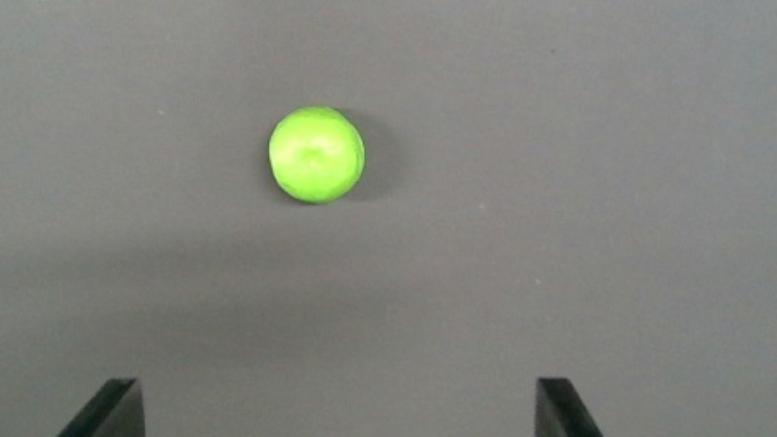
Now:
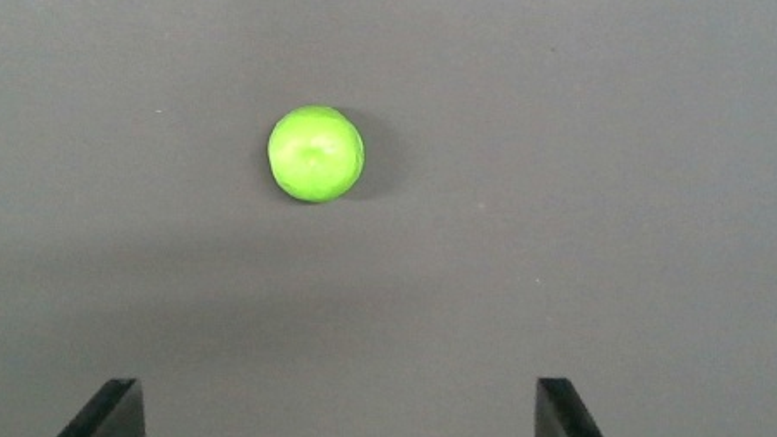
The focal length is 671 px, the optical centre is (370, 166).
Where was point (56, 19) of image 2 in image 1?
[57, 21]
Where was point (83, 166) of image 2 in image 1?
[85, 167]
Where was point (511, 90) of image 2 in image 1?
[511, 91]
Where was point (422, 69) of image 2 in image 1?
[422, 71]
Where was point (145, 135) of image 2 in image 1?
[147, 136]
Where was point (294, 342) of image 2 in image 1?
[295, 343]
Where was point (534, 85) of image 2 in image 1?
[534, 86]
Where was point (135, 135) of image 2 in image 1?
[136, 136]
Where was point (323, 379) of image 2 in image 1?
[324, 379]
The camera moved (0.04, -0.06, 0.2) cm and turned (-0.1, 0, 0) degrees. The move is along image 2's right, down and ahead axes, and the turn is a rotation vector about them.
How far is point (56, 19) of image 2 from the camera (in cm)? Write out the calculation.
Match in image 1: (57, 21)
Lens distortion: small
With the camera's turn undone = (57, 21) rotated by (0.1, 0, 0) degrees = (57, 20)
Shift in x = 57 - 56 = 1 px, too small to triangulate
Estimated depth: about 56.4 cm
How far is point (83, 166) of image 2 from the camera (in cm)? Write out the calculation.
Match in image 1: (85, 167)
Lens distortion: small
With the camera's turn undone = (85, 167) rotated by (0.1, 0, 0) degrees = (85, 166)
Shift in x = 85 - 83 = 2 px, too small to triangulate
Estimated depth: about 58.7 cm
